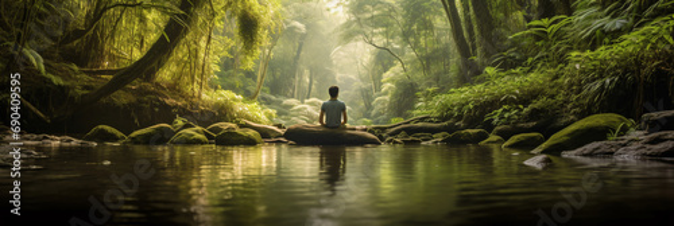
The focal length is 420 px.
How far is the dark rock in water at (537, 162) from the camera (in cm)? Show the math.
Endpoints: (523, 164), (551, 159)
Real size ≈ 28.4 cm
Size in the image = √((551 − 523)² + (164 − 159)²) = 28 px
Depth = focal length × real size ÷ size in the image = 420 × 28.4 ÷ 28 = 426.0 cm
